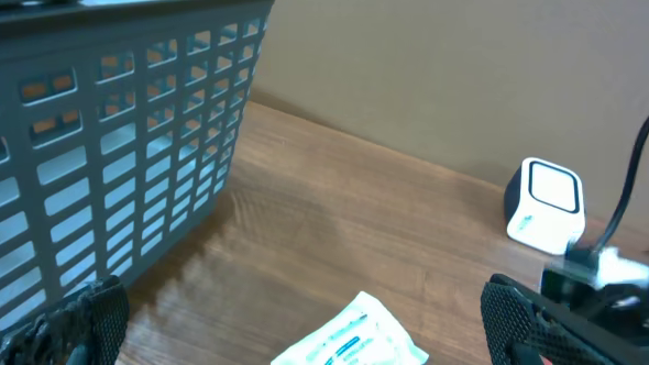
1. Depth reading at the basket located at [50, 199]? I need it in centimeters. Answer in a sentence.
From the lens, the basket located at [50, 199] is about 20.1cm away.
2. For the next grasp on the basket located at [50, 199], shift left or shift right? Answer in a sentence.
The side of the gripper that the basket located at [50, 199] is on is the left.
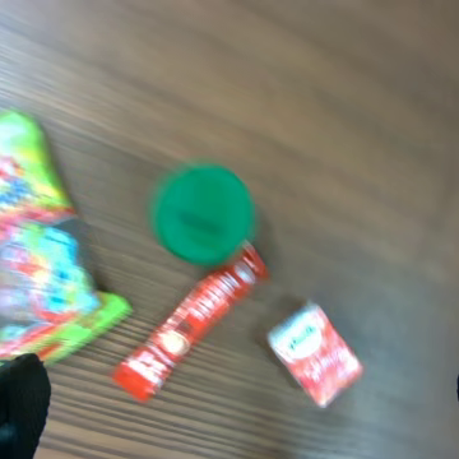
3. Depth reading at the green lid located at [202, 204]? I need it in centimeters. Answer in a sentence.
From the lens, the green lid located at [202, 204] is about 27.0cm away.
4. For the next grasp on the green lid located at [202, 204], shift left or shift right? Answer in a sentence.
The side of the gripper that the green lid located at [202, 204] is on is the left.
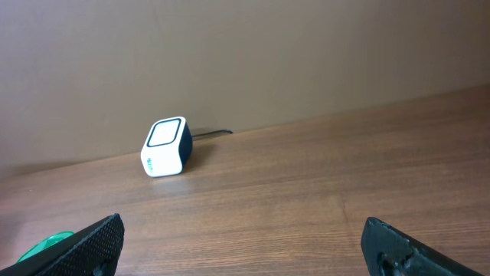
5. Depth reading at the white barcode scanner located at [167, 148]? I need it in centimeters. Answer in a sentence.
From the lens, the white barcode scanner located at [167, 148] is about 51.1cm away.
6. For the next grasp on the white barcode scanner located at [167, 148], shift left or shift right? Answer in a sentence.
The side of the gripper that the white barcode scanner located at [167, 148] is on is the left.
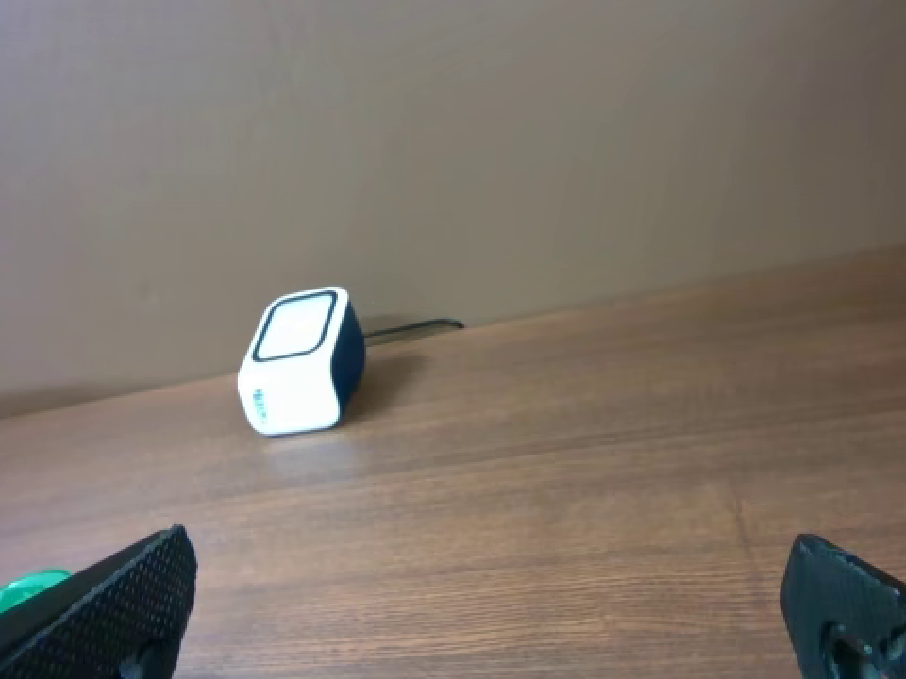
7. Depth reading at the white barcode scanner located at [302, 361]? I need it in centimeters. Answer in a sentence.
From the lens, the white barcode scanner located at [302, 361] is about 51.3cm away.
8. For the next grasp on the white barcode scanner located at [302, 361], shift left or shift right? Answer in a sentence.
The side of the gripper that the white barcode scanner located at [302, 361] is on is the left.
